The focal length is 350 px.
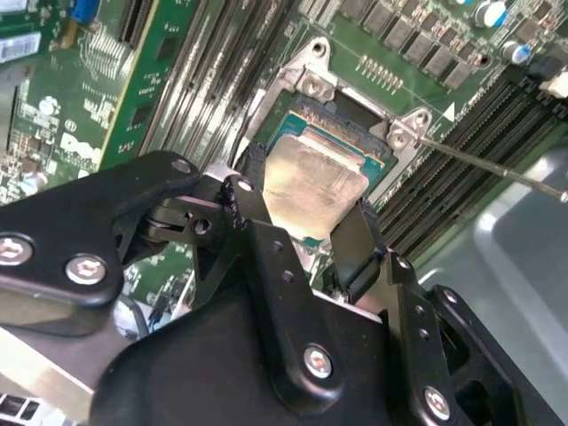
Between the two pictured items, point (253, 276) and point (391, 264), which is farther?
point (391, 264)

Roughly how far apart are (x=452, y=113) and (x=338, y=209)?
0.068 m

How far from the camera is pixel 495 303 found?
6.25 inches

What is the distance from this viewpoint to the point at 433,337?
8.6 cm

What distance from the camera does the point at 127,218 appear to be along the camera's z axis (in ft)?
0.267

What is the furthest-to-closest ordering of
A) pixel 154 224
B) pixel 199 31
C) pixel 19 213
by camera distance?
pixel 199 31 > pixel 154 224 > pixel 19 213

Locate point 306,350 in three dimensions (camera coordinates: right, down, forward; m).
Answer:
(0.004, 0.025, 0.063)

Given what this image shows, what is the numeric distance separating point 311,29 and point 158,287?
0.174 m

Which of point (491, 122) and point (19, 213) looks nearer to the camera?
point (19, 213)

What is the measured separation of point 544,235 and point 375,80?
0.102m

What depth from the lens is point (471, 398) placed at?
0.294ft

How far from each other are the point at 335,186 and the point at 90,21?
0.389 feet

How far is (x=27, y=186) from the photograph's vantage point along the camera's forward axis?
0.592 feet

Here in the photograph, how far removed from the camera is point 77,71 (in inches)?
5.94

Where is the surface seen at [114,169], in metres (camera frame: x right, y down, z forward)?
(-0.042, -0.010, 0.088)

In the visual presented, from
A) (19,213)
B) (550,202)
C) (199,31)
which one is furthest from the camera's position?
(550,202)

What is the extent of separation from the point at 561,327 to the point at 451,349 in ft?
0.216

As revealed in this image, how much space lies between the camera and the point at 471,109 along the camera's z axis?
15.6 cm

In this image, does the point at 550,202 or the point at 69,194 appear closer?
the point at 69,194

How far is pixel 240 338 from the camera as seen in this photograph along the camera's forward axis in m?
0.066

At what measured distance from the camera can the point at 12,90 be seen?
6.07 inches

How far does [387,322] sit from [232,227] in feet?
0.158

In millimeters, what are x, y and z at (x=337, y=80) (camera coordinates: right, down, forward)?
(23, -55, 147)
